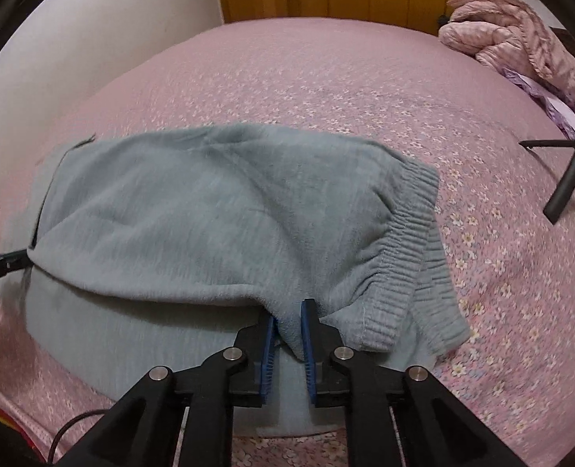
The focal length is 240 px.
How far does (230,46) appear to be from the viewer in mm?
443

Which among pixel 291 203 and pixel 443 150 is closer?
pixel 291 203

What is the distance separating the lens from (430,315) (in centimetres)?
10.0

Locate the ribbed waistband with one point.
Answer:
(404, 257)

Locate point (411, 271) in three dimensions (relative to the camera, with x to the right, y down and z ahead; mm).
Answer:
(62, 18, 108)

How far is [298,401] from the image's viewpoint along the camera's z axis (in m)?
0.094

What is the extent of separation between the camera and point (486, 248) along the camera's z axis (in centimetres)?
11.6

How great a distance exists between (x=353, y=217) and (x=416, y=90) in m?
0.261

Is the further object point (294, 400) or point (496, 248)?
point (496, 248)

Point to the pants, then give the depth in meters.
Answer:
[196,217], 0.133 meters

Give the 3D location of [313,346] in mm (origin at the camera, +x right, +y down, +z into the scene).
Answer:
(10, 41, 81)

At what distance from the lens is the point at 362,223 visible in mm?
119

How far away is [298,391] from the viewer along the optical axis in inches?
3.80

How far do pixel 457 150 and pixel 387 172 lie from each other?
0.368 feet

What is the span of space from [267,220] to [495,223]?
0.525 ft

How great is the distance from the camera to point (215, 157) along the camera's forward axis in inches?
6.44

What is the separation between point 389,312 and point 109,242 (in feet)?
0.590

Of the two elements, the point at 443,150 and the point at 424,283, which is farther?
the point at 443,150

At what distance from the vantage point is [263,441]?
87mm
